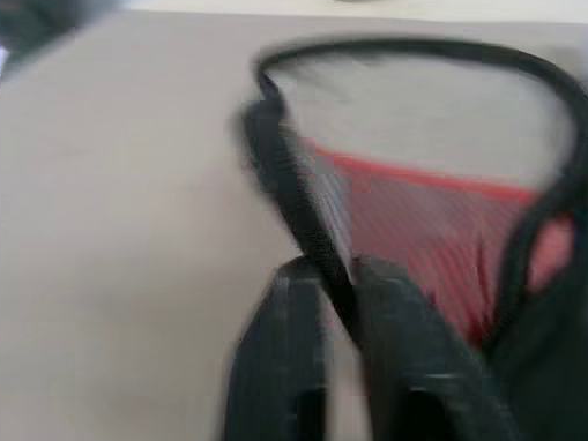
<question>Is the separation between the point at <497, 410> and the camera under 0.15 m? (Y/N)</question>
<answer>Y</answer>
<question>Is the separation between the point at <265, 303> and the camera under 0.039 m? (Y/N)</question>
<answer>N</answer>
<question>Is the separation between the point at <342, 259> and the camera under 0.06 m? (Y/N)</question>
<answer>N</answer>
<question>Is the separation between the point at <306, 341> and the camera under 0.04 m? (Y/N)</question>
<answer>N</answer>
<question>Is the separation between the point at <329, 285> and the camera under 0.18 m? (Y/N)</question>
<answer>Y</answer>
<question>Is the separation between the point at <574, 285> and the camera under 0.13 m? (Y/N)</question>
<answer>N</answer>
